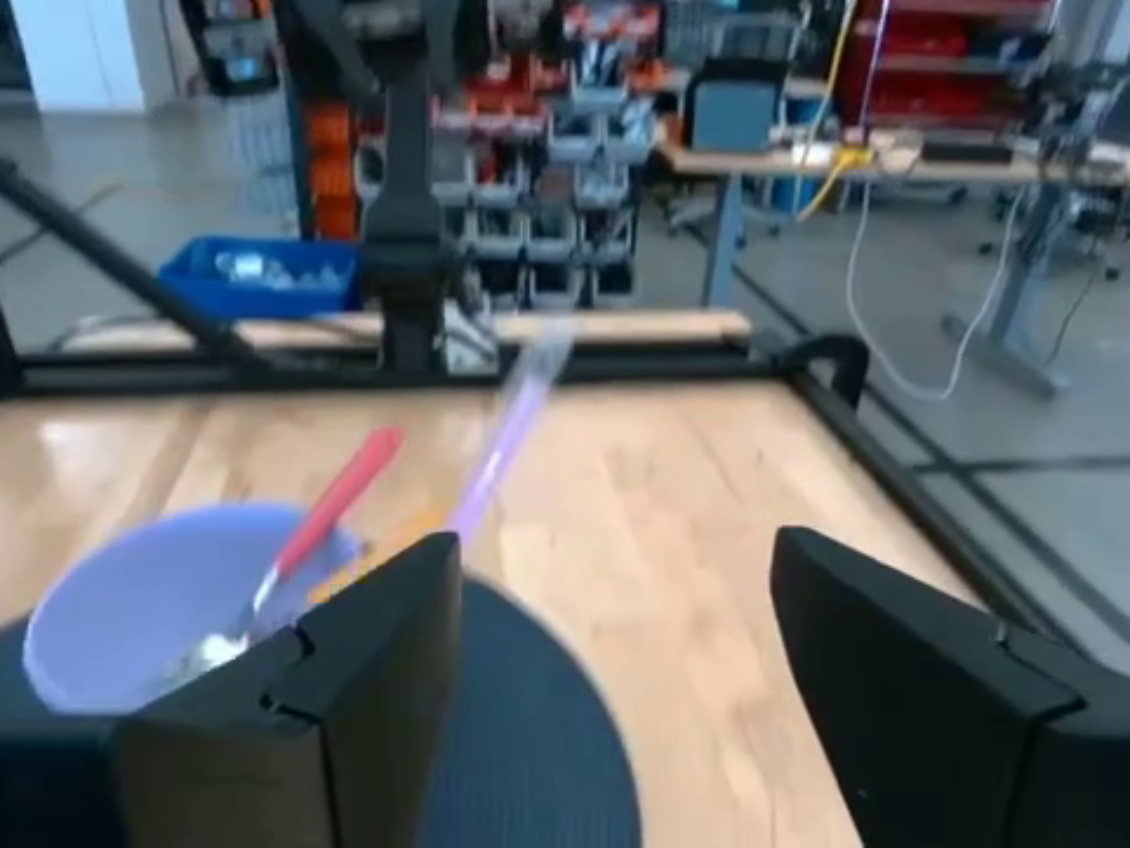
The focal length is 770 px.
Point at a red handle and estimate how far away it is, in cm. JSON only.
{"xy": [382, 444], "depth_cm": 41.5}
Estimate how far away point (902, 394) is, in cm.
260.4
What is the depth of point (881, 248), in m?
4.082
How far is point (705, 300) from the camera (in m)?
2.779
